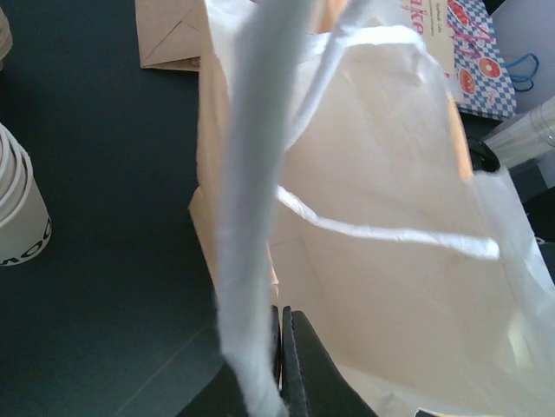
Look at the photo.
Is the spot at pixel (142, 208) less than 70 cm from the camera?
Yes

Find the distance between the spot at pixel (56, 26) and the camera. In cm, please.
~39.4 cm

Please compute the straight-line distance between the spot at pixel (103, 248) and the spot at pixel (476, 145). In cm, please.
~46.2 cm

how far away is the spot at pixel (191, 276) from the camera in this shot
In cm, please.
~34.3 cm

